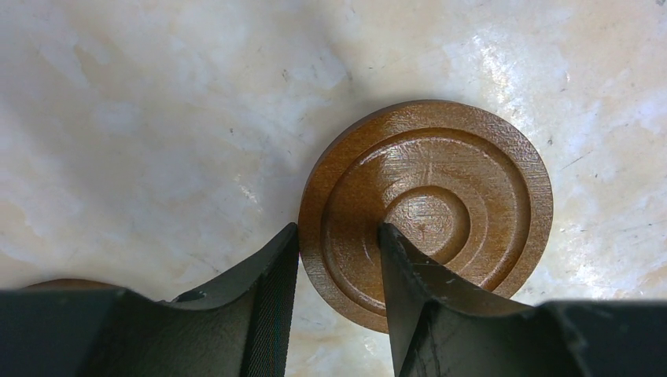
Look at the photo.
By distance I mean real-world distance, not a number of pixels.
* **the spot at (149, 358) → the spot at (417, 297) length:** 56 millimetres
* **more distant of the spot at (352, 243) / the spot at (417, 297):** The spot at (352, 243)
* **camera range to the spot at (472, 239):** 146 millimetres
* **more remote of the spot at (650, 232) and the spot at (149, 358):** The spot at (650, 232)
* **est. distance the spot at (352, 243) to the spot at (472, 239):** 52 millimetres
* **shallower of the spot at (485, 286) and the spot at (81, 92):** The spot at (81, 92)
